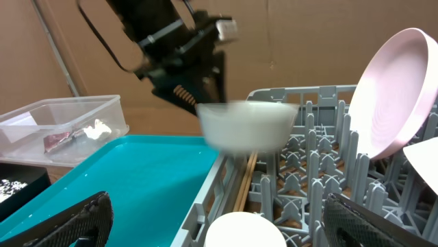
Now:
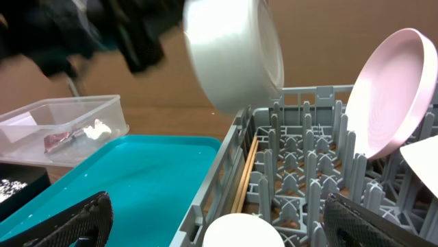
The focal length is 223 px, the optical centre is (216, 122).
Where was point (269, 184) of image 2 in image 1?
[272, 183]
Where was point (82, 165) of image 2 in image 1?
[82, 165]
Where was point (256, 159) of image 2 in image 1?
[258, 158]
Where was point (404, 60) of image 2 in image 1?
[408, 60]
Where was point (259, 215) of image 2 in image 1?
[261, 214]
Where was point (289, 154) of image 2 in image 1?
[292, 154]
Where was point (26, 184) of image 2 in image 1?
[26, 184]
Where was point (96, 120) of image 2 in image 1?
[96, 120]
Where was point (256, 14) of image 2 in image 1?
moved
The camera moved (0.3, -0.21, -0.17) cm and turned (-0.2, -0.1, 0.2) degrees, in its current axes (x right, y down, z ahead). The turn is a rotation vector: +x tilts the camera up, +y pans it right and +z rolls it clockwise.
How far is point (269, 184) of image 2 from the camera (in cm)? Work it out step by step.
Match in image 1: (272, 183)
Lens distortion: small
Without the rotation = (272, 183) rotated by (0.2, 0.1, -0.2) degrees = (273, 182)
Shift in x = 273 - 269 = 4 px, too small to triangulate
Estimated depth: about 30.8 cm
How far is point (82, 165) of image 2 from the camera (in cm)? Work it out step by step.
Match in image 1: (82, 165)
Lens distortion: small
Without the rotation = (82, 165) rotated by (0.2, 0.1, -0.2) degrees = (83, 165)
Shift in x = 83 - 82 = 1 px, too small to triangulate
Estimated depth: about 47.5 cm
